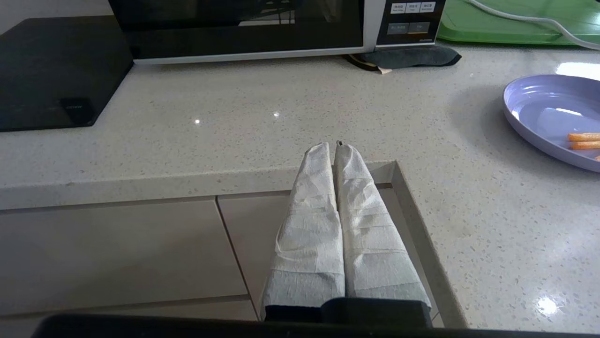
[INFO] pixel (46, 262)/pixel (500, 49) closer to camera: pixel (46, 262)
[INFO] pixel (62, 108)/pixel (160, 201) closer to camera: pixel (160, 201)
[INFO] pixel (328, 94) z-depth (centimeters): 45
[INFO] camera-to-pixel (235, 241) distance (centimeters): 44
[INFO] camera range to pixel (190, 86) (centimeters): 48
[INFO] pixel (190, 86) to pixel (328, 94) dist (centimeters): 22
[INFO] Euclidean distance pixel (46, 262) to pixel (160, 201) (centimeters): 23
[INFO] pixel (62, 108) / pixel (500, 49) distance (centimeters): 74
